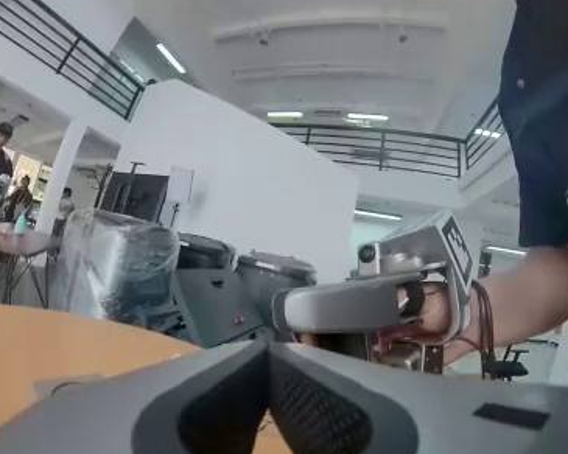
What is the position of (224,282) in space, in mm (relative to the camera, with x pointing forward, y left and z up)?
(1296, 336, -318)

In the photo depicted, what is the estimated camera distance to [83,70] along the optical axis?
3.084m

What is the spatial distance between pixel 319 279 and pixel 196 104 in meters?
3.575

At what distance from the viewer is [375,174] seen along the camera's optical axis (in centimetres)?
436.3

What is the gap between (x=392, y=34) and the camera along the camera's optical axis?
453.6 cm

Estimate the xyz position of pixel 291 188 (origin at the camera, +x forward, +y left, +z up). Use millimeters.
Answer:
(2966, -102, 489)

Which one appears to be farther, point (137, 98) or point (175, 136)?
point (137, 98)

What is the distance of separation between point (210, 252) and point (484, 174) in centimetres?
412.9

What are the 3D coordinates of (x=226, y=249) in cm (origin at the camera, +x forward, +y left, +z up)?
(229.7, 57.6, -22.8)

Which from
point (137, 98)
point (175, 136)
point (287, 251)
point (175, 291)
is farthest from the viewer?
point (137, 98)

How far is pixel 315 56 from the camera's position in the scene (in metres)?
5.818

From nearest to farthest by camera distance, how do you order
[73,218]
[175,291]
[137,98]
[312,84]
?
[175,291]
[73,218]
[137,98]
[312,84]

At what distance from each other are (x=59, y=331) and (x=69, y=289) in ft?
2.990

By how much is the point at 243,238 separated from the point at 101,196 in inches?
104.79

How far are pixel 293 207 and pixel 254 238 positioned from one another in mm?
631

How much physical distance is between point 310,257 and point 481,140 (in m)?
4.418

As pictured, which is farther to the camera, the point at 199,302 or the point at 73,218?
the point at 73,218

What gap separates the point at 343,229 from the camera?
8.992 feet

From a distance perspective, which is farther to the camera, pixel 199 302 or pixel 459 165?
pixel 459 165

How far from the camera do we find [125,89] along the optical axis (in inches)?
163.67

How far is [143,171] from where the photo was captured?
3712 millimetres

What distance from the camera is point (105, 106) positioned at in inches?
141.87

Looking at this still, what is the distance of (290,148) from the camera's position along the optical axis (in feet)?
10.115
